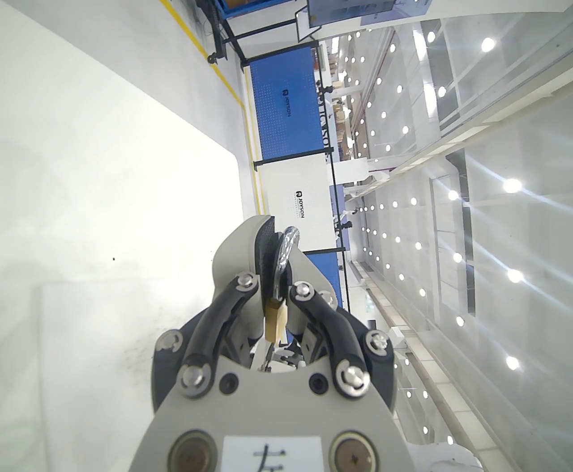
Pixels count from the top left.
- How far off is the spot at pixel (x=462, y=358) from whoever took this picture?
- about 5.20 meters
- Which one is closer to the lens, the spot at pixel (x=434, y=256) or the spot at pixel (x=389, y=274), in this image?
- the spot at pixel (x=434, y=256)
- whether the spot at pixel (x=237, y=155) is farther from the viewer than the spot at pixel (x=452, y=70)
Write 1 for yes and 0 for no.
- 0
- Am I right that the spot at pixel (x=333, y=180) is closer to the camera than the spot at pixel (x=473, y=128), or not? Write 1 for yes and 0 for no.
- 1
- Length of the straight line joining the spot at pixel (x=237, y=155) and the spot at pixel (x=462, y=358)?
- about 7.19 meters
